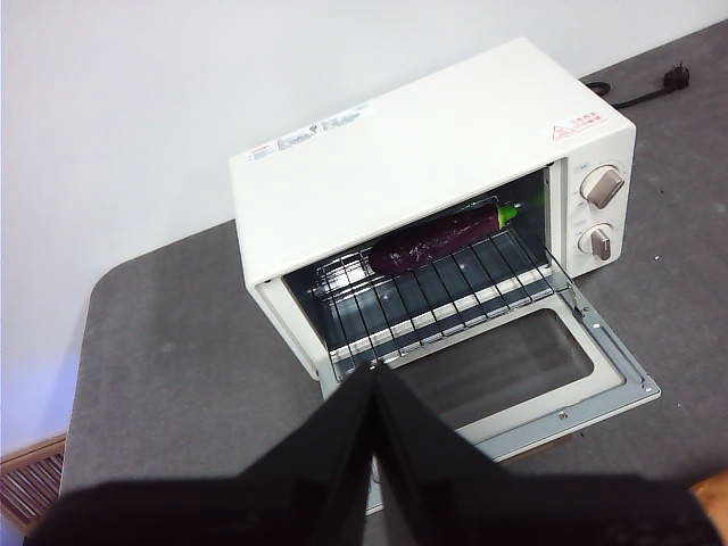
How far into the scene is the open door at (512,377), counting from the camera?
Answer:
54 cm.
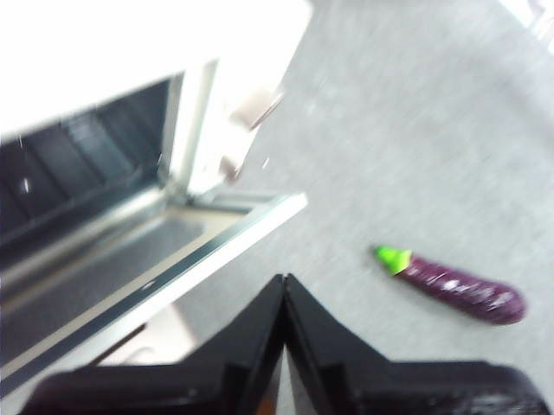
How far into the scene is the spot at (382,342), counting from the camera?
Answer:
38 cm.
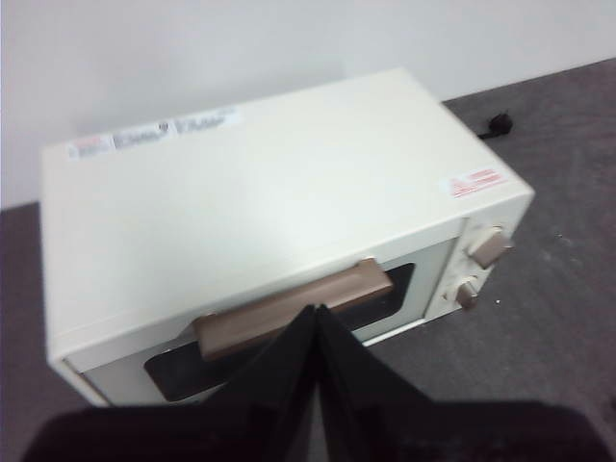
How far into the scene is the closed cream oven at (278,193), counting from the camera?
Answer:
34 cm.
